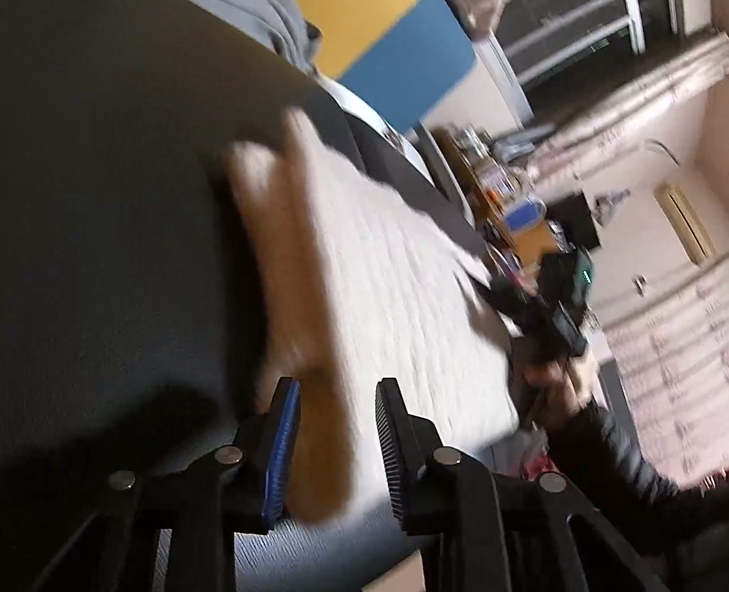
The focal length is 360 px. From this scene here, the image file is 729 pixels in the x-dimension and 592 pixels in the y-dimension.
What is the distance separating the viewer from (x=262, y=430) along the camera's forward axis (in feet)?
0.31

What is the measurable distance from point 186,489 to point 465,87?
1719mm

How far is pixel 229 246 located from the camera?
189mm

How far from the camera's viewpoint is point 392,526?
186 millimetres

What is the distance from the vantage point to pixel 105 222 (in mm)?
129

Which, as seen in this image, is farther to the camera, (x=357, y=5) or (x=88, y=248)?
(x=357, y=5)

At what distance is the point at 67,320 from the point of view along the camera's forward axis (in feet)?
0.33

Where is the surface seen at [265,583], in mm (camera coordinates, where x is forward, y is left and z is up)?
(111, 39, -123)

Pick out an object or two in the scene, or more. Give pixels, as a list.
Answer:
- sweater (393,282)

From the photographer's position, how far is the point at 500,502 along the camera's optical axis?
0.07 metres

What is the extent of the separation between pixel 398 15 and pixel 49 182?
3.520 ft

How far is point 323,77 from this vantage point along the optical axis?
2.739 feet

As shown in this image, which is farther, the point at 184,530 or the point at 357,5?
the point at 357,5

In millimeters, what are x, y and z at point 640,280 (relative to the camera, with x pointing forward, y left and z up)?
(2520, -2510, 125)

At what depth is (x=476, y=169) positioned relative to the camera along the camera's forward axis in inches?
61.89

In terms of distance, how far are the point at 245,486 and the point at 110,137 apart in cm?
18.8

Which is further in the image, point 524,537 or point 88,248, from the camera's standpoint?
point 88,248

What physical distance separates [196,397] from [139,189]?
0.358ft
